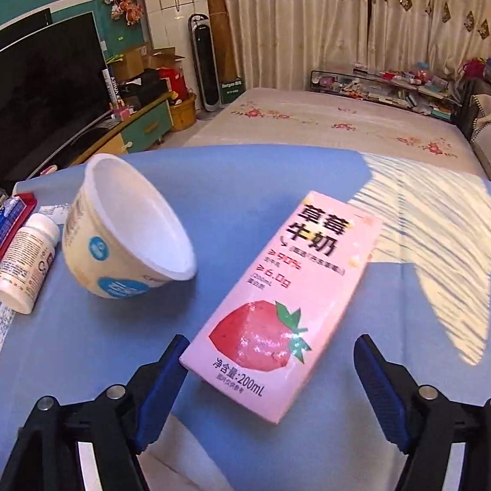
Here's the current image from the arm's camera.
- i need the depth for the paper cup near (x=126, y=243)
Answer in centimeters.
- 10.6 centimeters.
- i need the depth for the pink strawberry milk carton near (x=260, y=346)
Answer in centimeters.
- 10.2 centimeters.
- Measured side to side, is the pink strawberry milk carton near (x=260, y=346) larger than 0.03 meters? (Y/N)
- Y.
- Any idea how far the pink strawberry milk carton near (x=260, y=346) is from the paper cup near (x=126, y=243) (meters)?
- 0.074 meters.
